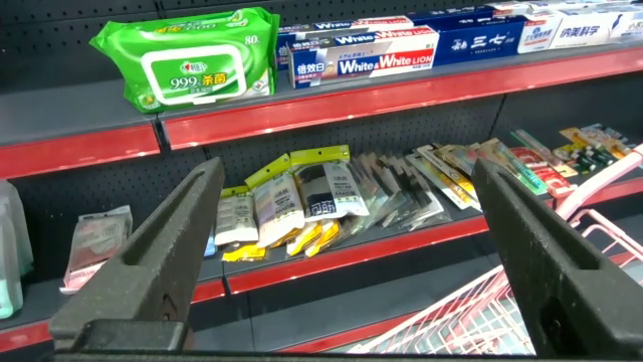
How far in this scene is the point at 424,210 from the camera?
78.5cm

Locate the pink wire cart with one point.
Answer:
(603, 181)

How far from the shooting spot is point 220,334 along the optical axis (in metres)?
0.99

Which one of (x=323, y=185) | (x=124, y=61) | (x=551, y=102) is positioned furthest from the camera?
(x=551, y=102)

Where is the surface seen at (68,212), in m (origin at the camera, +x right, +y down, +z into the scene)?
(-0.621, 0.073, 0.828)

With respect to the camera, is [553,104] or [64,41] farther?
[553,104]

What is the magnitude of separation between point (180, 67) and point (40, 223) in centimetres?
71.1

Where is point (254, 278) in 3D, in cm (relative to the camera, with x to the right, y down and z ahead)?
(-14.0, 20.9, 73.4)

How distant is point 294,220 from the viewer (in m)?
0.73

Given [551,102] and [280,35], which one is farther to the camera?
[551,102]

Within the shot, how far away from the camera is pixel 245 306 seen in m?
1.04

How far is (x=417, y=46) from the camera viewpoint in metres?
0.48

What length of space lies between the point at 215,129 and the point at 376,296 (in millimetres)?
802

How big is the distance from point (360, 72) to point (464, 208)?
0.48 meters

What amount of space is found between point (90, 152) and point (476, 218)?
0.76m

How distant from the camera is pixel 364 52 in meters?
0.47

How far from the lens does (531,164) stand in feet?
2.97

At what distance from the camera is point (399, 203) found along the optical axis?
2.585ft
